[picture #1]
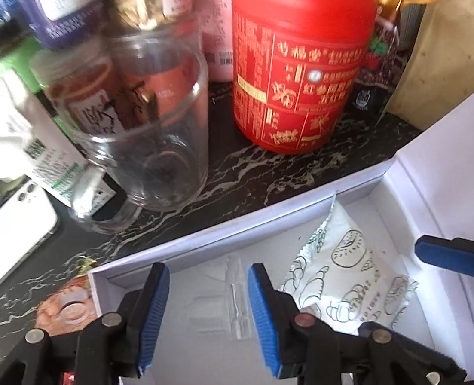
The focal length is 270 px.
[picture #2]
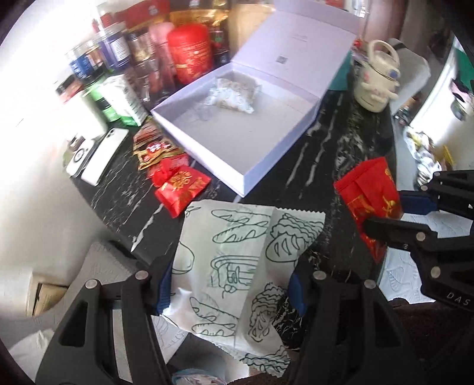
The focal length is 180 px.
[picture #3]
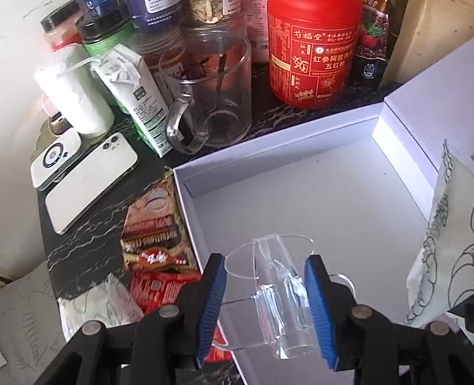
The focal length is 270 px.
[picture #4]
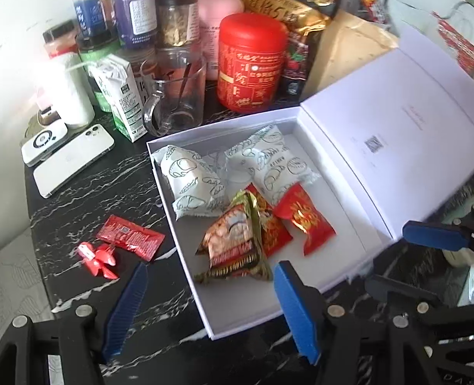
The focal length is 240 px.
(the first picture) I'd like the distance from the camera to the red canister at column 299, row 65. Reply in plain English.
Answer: The red canister at column 299, row 65 lies at roughly 5.8 inches from the camera.
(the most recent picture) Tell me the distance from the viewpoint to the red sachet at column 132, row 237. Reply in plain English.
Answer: Measured from the camera, the red sachet at column 132, row 237 is 9.8 inches away.
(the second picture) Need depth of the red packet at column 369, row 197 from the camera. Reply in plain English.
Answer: Looking through the camera, the red packet at column 369, row 197 is about 4.0 inches away.
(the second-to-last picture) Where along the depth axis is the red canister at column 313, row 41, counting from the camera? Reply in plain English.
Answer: The distance from the camera to the red canister at column 313, row 41 is 8.6 inches.
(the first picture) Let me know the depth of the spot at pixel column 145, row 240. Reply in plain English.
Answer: The distance between the camera and the spot at pixel column 145, row 240 comes out to 7.8 inches.
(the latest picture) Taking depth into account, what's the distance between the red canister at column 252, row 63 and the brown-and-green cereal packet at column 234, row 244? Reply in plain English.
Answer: The vector from the red canister at column 252, row 63 to the brown-and-green cereal packet at column 234, row 244 has a length of 9.5 inches.
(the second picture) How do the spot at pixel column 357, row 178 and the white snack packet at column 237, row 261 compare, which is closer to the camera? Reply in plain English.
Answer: Between the white snack packet at column 237, row 261 and the spot at pixel column 357, row 178, the nearer to the camera turns out to be the white snack packet at column 237, row 261.
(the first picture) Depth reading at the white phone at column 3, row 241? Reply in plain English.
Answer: The distance between the lens and the white phone at column 3, row 241 is 7.0 inches.
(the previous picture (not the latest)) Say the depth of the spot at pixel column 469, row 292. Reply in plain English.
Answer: The distance from the camera to the spot at pixel column 469, row 292 is 2.6 inches.
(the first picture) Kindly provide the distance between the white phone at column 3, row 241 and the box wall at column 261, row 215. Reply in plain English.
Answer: The distance separating the white phone at column 3, row 241 and the box wall at column 261, row 215 is roughly 9.6 inches.
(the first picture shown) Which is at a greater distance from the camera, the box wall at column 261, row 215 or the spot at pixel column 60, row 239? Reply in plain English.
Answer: Of the box wall at column 261, row 215 and the spot at pixel column 60, row 239, the one farther from the camera is the spot at pixel column 60, row 239.
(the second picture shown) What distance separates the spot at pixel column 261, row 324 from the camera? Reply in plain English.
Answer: From where the picture was taken, the spot at pixel column 261, row 324 is about 2.5 inches away.
